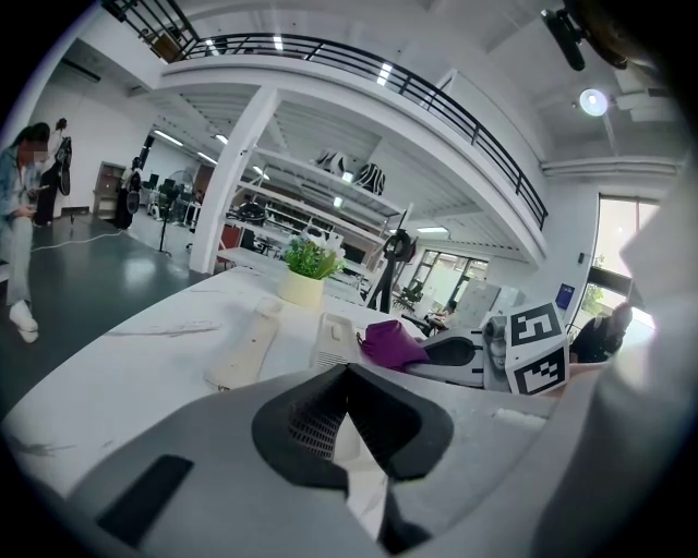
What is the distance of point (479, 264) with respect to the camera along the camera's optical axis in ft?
11.948

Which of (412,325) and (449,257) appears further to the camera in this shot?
(449,257)

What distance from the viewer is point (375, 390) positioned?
3.07 inches

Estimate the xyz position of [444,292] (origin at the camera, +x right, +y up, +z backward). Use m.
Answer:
(2.763, -0.342, -4.184)

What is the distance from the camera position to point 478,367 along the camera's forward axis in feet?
0.481

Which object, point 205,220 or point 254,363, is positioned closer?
point 254,363

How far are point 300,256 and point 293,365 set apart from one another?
0.873 feet

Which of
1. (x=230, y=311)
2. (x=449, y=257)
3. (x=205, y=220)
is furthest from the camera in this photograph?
(x=449, y=257)

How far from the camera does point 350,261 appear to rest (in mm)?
2380

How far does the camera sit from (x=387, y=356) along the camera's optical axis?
21.1 cm

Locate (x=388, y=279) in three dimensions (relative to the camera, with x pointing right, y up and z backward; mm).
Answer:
(209, 4, -775)

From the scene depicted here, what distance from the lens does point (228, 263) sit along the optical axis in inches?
95.34

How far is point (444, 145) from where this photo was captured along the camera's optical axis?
4.664ft

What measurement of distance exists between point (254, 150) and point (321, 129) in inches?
54.98

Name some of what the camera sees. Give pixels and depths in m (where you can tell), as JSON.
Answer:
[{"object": "phone", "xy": [331, 340], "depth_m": 0.226}, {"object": "cloth", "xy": [390, 342], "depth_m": 0.213}, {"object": "handset", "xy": [245, 348], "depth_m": 0.188}, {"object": "person", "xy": [22, 219]}]

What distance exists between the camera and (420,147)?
1.434 metres

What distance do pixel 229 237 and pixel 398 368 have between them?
2.669 m

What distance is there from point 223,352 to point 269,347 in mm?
71
